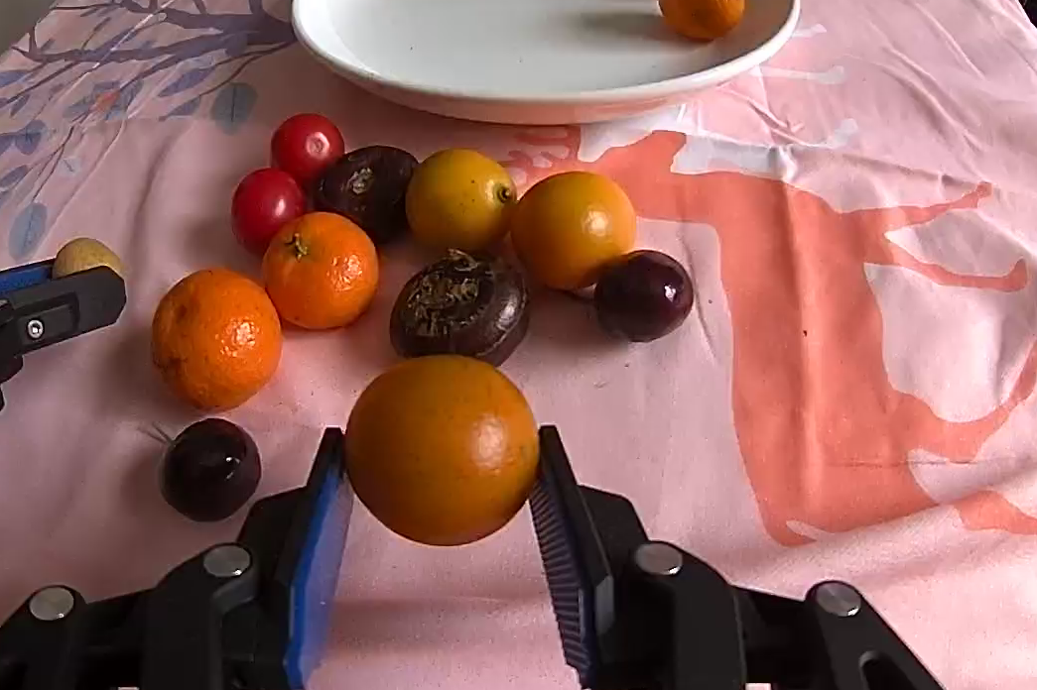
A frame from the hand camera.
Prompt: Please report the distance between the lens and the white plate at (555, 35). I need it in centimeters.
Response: Approximately 27.2 cm.

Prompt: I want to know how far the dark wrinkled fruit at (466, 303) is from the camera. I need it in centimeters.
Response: Approximately 16.9 cm.

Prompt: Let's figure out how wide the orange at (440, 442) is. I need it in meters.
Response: Approximately 0.035 m.

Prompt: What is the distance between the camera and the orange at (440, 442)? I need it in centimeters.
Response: Approximately 10.0 cm.

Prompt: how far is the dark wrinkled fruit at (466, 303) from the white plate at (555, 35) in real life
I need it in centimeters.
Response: Approximately 17.0 cm.

